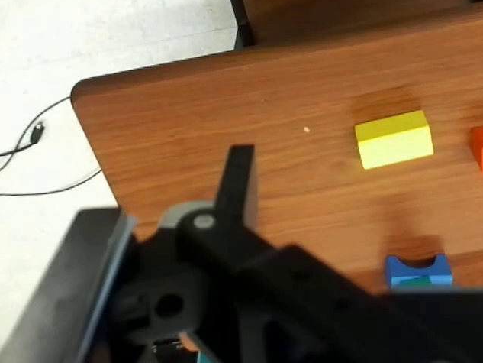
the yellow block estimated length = 6.0 centimeters
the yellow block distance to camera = 46.8 centimeters
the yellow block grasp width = 3.8 centimeters
